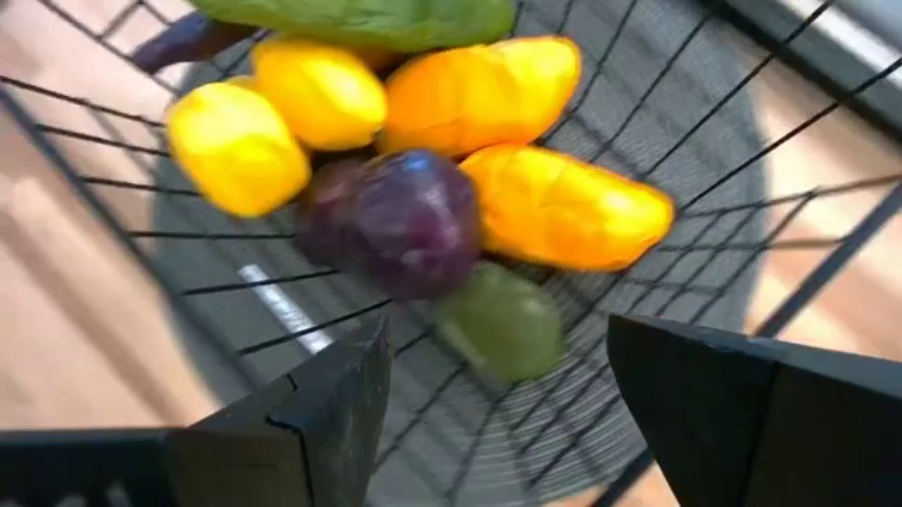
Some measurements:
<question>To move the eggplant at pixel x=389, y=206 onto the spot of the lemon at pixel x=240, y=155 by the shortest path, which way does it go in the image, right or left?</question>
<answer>left</answer>
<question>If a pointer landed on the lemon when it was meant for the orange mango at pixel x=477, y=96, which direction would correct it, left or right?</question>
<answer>right</answer>
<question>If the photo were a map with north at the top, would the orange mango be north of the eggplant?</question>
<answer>yes</answer>
